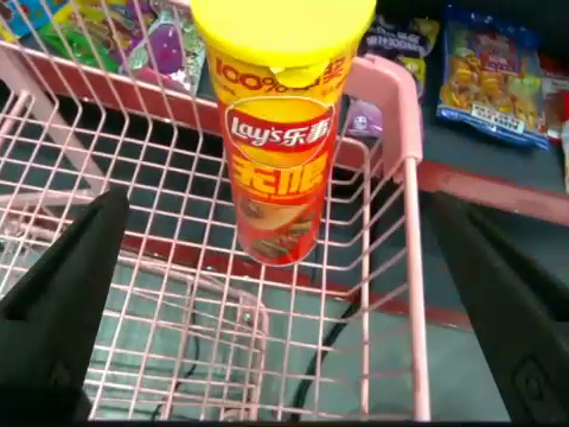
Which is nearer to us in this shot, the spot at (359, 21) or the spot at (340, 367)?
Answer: spot at (359, 21)
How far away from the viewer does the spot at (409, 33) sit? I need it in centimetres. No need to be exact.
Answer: 58
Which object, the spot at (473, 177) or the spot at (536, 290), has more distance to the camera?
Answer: spot at (473, 177)
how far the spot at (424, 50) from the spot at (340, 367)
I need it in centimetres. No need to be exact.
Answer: 67
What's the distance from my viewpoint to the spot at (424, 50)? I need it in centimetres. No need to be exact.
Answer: 58
